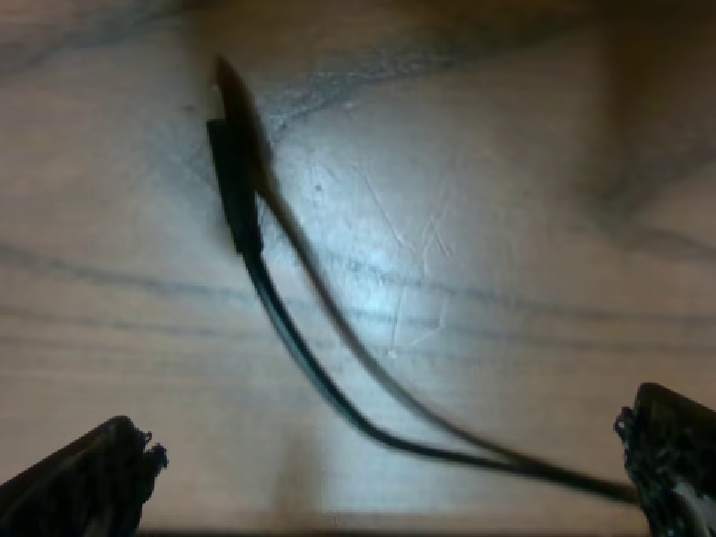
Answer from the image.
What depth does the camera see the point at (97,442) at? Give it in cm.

8 centimeters

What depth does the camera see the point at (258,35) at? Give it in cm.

10 centimeters

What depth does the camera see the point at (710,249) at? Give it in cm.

13 centimeters

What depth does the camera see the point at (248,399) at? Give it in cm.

16 centimeters

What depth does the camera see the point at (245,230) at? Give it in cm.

12 centimeters

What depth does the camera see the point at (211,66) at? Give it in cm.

10 centimeters

